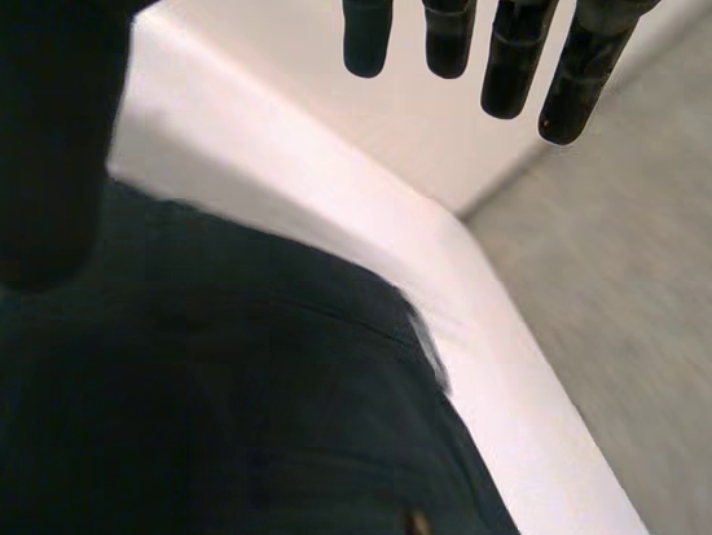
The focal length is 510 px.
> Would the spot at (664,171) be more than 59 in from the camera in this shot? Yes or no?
No
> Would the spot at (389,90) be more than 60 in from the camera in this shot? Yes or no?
No
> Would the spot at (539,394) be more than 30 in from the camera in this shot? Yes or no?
No
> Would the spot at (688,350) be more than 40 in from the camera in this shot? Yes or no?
No
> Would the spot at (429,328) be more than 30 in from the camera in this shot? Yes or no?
No
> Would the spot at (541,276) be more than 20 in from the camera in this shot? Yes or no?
Yes
